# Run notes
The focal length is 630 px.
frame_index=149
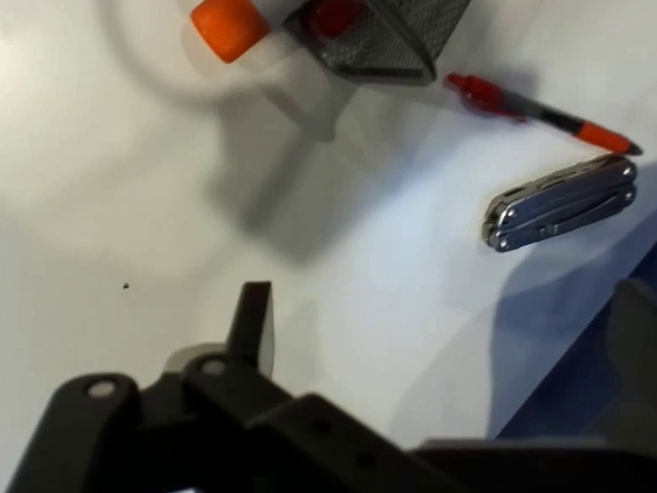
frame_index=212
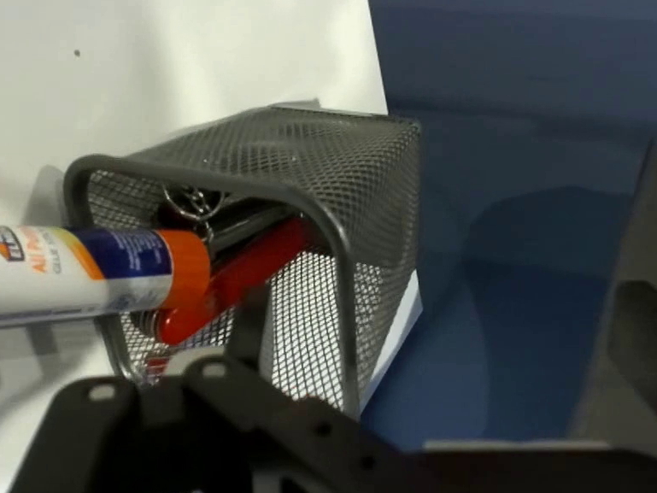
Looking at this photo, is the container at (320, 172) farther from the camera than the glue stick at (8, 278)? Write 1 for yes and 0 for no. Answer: 1
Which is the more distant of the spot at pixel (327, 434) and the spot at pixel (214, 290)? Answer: The spot at pixel (214, 290) sits farther back.
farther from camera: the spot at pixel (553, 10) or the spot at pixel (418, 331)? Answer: That's the spot at pixel (553, 10).
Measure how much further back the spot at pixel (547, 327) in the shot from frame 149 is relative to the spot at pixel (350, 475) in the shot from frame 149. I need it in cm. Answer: Estimated 34.9 centimeters.
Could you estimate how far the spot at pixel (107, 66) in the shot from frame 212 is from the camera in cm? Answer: 19.9 centimeters or so.
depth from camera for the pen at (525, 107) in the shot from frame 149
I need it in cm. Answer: The pen at (525, 107) in the shot from frame 149 sits about 34.8 centimeters away.
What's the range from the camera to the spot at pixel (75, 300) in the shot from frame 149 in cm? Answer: 31.5 centimeters from the camera.
